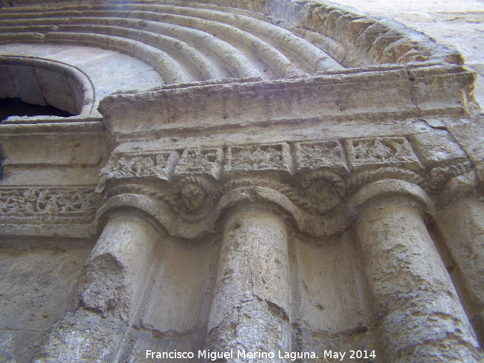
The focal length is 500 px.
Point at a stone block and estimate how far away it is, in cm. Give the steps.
Pixel: (381, 153)
Opposite edges: (346, 151), (416, 155)
Span in the image = sqrt((416 - 346)**2 + (155 - 151)**2) = 70 px
Physical span ~ 22.0 cm
Distance from the camera = focal length * physical span / span in the image = 500 * 22.0 / 70 = 157.1 cm
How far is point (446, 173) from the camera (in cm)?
145.9
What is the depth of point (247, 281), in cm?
130.1
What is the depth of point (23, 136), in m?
2.05
